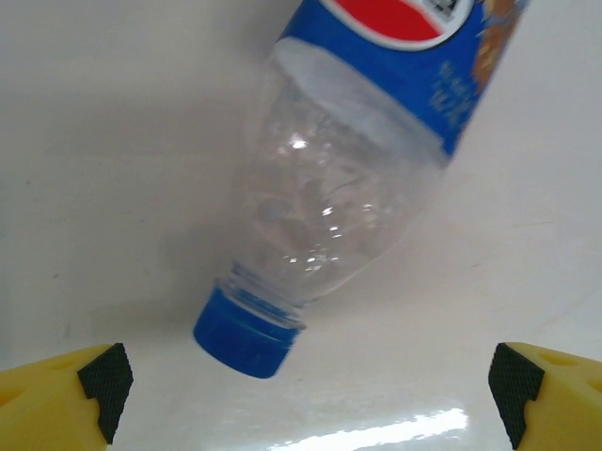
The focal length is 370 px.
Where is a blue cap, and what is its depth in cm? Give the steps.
Pixel: (243, 340)
Edges: (201, 314), (283, 358)
Apparent size = √((283 − 201)² + (358 − 314)²) = 93 px
Actual size ≈ 2.9 cm
Depth = focal length × actual size / apparent size = 370 × 2.9 / 93 = 11.5 cm
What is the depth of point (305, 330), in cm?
14.4
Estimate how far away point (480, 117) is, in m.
0.170
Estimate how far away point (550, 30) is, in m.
0.184
